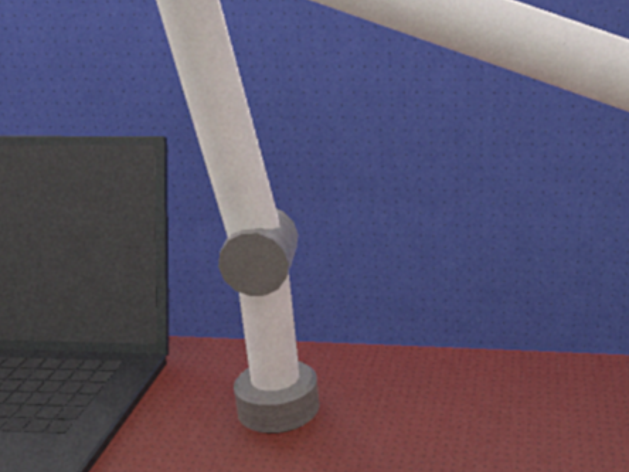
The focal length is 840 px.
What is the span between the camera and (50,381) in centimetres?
78.0

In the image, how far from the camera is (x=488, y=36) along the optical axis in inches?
20.08

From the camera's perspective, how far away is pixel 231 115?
1.996 ft

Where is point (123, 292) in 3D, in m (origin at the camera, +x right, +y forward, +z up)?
(-0.177, 0.817, -0.054)

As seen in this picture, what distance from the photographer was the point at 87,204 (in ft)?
2.700

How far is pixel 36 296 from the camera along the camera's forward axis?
0.838 m

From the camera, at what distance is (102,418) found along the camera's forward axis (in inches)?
28.29

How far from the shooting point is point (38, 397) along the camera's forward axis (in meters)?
0.757

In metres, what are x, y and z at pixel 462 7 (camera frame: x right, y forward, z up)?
(0.091, 0.512, 0.140)

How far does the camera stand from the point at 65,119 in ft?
3.986

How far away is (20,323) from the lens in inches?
33.16
